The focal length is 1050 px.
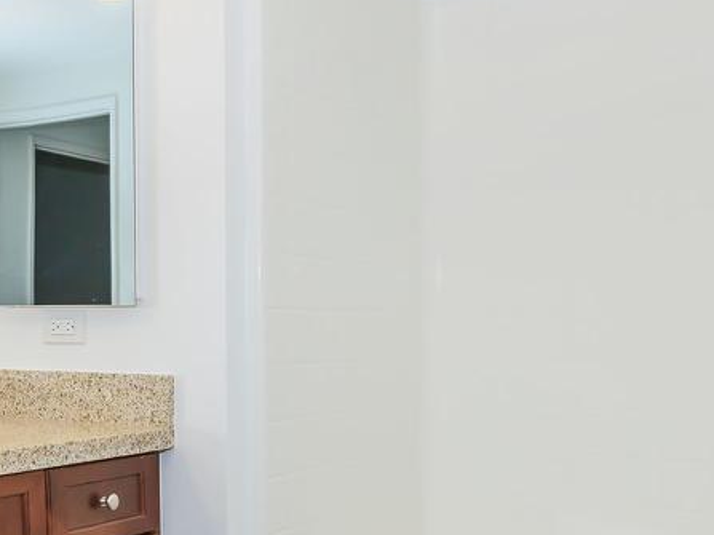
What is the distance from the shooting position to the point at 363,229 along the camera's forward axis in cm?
263

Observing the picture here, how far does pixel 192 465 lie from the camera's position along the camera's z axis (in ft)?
6.95

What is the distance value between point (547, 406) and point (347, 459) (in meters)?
0.59

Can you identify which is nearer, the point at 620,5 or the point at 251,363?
the point at 251,363

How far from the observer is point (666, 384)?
2.63m

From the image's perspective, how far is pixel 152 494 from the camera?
6.90 ft

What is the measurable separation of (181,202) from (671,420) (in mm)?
1322

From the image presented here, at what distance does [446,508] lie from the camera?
289cm

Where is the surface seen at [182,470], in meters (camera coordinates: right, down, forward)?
(-0.36, 0.42, 2.13)

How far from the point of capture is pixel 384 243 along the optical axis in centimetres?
273

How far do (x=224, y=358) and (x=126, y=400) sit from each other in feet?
0.80

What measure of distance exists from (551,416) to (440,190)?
688 millimetres

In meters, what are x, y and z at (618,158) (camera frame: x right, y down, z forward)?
(0.65, -0.27, 2.72)

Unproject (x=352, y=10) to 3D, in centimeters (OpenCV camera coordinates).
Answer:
(-2, -62, 263)

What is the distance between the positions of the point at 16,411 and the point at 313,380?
2.23 feet

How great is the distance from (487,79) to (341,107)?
54 cm

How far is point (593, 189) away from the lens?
2751 millimetres

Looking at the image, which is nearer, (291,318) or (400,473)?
(291,318)

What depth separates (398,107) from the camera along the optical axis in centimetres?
285

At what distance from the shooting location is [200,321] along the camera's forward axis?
2126mm

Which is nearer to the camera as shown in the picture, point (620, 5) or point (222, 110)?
point (222, 110)
